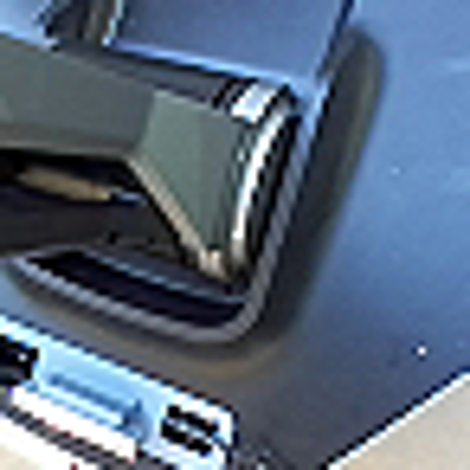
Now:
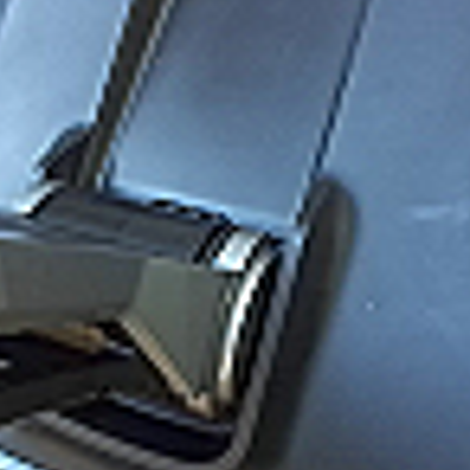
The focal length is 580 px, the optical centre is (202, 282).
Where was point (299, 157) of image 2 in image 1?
[324, 5]
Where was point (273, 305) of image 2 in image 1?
[291, 168]
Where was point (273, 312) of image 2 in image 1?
[290, 171]
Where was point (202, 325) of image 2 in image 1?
[217, 176]
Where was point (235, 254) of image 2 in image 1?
[253, 102]
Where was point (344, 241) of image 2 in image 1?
[368, 98]
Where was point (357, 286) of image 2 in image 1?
[379, 146]
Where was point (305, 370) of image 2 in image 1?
[321, 235]
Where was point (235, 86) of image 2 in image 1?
out of view
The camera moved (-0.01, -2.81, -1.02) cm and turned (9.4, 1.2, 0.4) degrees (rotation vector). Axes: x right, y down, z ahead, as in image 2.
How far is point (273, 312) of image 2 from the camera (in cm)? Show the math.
Match in image 1: (290, 171)
Lens distortion: small
With the camera's turn undone = (290, 171) rotated by (-9.4, -1.2, -0.4) degrees = (276, 267)
Parallax in y = 267 - 312 = -45 px
Pixels from centre = 267 - 282 = -15 px
Depth = (focal length * move down - pixels from centre * move ahead) / parallax = (580 * (-2.81) - (-15) * (-1.02)) / (-45) = (-1629.8 - 15.3) / (-45) = -1645.1 / (-45) = 36.6 cm
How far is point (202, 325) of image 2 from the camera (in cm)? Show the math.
Match in image 1: (217, 176)
Lens distortion: small
With the camera's turn undone = (217, 176) rotated by (-9.4, -1.2, -0.4) degrees = (204, 272)
Parallax in y = 272 - 325 = -53 px
Pixels from centre = 272 - 282 = -10 px
Depth = (focal length * move down - pixels from centre * move ahead) / parallax = (580 * (-2.81) - (-10) * (-1.02)) / (-53) = (-1629.8 - 10.2) / (-53) = -1640 / (-53) = 30.9 cm
